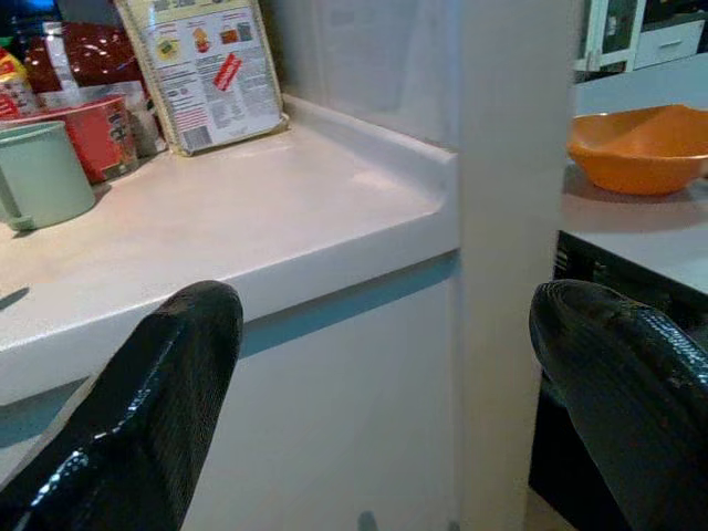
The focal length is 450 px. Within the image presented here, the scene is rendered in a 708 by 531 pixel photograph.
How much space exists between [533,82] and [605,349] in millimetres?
263

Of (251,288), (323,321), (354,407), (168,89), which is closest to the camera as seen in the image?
(251,288)

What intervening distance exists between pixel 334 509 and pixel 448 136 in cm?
34.6

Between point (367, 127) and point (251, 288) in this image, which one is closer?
point (251, 288)

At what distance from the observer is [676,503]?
0.062 metres

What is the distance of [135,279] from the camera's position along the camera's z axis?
11.20 inches

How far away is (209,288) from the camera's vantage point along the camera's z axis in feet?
0.300

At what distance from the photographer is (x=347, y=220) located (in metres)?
0.314

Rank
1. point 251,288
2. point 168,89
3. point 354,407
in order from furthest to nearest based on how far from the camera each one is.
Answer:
point 168,89 → point 354,407 → point 251,288

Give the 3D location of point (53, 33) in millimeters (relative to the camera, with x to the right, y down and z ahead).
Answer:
(-359, -272, 535)

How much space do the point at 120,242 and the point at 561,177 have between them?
0.339 meters

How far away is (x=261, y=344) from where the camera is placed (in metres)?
0.309

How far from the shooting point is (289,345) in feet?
1.046

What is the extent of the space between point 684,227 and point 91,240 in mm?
514

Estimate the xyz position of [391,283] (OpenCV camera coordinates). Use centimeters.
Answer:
(2.7, 1.6, 32.7)

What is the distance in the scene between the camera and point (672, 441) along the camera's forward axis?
0.061 m

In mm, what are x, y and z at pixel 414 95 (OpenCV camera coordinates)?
(43, -117, 316)

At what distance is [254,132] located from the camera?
0.569 meters

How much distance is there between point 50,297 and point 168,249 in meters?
0.077

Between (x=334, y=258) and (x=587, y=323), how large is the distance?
0.219 metres

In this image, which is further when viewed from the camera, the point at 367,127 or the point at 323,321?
the point at 367,127

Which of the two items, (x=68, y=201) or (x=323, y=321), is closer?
(x=323, y=321)

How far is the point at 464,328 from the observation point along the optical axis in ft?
1.216
